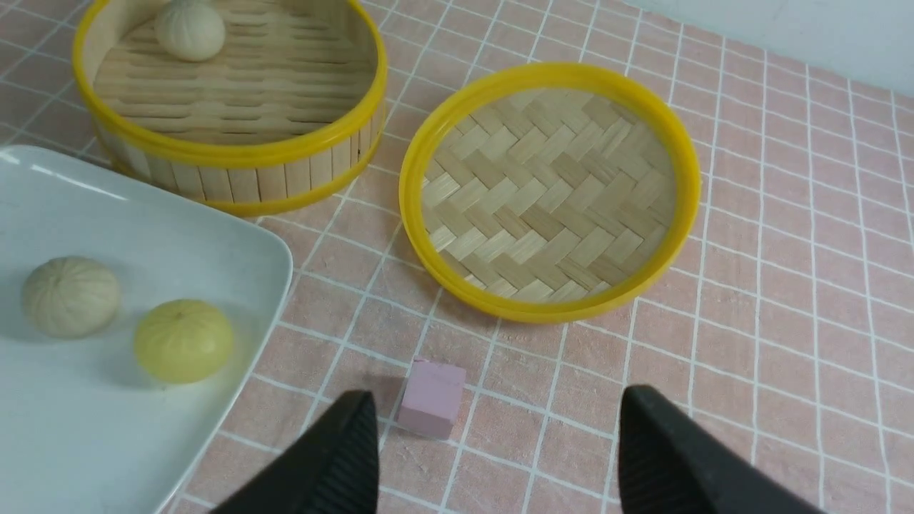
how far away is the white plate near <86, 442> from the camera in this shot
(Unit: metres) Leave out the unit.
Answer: 0.378
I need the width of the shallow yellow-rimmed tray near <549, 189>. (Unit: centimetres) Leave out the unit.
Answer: 22.5
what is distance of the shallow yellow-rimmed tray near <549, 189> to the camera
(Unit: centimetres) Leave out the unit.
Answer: 52.0
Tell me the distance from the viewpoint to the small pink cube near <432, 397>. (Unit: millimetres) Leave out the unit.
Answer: 392
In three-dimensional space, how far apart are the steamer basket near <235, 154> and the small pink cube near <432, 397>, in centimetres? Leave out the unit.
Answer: 21.0
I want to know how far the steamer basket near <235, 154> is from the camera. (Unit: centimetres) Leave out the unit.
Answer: 43.6
